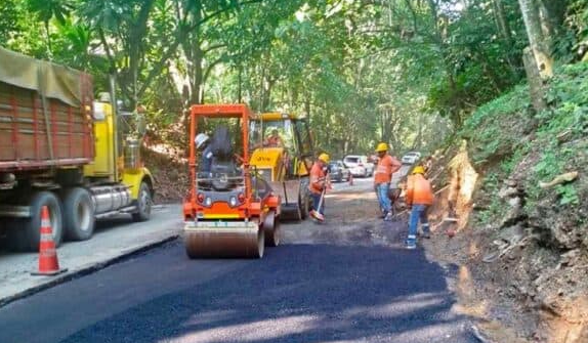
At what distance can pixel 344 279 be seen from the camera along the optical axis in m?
7.20

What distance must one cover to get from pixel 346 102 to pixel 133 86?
21796 millimetres

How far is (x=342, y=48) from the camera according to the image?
1757 centimetres

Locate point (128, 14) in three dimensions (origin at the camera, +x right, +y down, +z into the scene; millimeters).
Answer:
(-4242, -4020, 15082)

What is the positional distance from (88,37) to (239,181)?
1072 centimetres

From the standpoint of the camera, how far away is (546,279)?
18.6ft

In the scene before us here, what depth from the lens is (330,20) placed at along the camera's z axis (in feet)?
50.2

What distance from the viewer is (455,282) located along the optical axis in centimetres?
700

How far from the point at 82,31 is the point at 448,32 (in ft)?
33.4

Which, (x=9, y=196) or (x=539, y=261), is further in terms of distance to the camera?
(x=9, y=196)

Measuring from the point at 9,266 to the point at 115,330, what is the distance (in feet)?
12.7

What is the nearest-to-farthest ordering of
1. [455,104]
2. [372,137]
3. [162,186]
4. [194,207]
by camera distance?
1. [194,207]
2. [455,104]
3. [162,186]
4. [372,137]

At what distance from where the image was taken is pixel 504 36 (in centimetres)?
1302

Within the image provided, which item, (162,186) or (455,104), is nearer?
(455,104)

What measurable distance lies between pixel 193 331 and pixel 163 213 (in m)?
10.4

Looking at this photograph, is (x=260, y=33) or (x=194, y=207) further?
(x=260, y=33)

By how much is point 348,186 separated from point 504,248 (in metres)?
19.8

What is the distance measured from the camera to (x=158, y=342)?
492 centimetres

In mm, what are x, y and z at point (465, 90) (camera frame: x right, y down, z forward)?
(4566, -2157, 16007)

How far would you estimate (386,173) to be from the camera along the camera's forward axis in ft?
41.9

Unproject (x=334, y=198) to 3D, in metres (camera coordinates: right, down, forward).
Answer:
(1.30, 0.86, 19.24)

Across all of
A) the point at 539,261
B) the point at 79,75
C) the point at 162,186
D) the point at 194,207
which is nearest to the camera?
the point at 539,261

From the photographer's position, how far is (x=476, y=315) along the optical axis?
5.64 m
